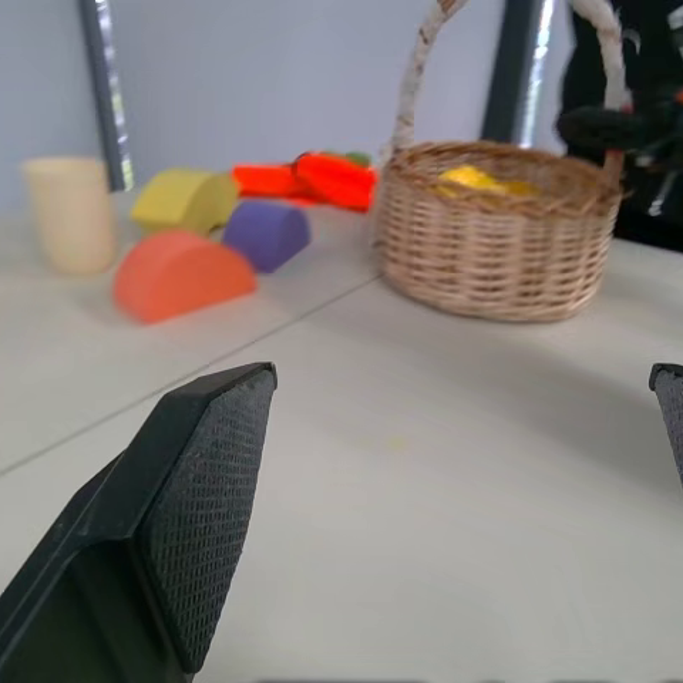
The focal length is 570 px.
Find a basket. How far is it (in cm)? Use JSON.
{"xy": [468, 252], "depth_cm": 43.0}
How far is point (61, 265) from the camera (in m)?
0.487
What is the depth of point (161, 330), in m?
0.402
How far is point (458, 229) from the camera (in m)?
0.426
